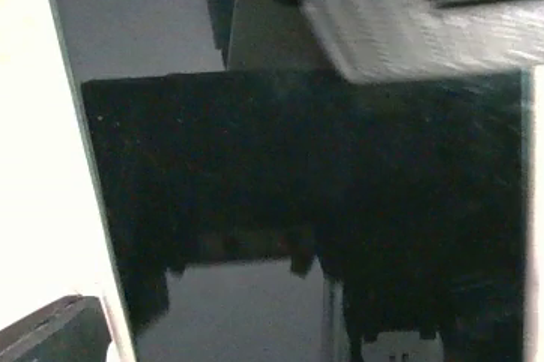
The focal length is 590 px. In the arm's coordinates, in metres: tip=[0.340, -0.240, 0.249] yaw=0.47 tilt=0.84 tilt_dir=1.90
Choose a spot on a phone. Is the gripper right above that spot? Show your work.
Phone: pixel (314, 206)
Spot straight below the gripper: (364, 326)
Offset right in the image ≈ -0.010 m
Offset up in the image ≈ 0.018 m
Image right, in the arm's axes = (cos(yaw), sin(yaw)) = (cos(0.47), sin(0.47)) = (0.892, 0.453)
Image up, in the arm's axes = (-sin(yaw), cos(yaw)) = (-0.453, 0.892)
Move = offset right × image right + offset up × image up = -0.010 × (0.892, 0.453) + 0.018 × (-0.453, 0.892) = (-0.017, 0.012) m
Target = tip + move = (0.340, -0.240) + (-0.017, 0.012) = (0.323, -0.228) m
Distance to move = √((-0.017)² + 0.012²) = 0.021 m
Lined up (within 0.02 m)? 0.021 ≥ 0.02, so no
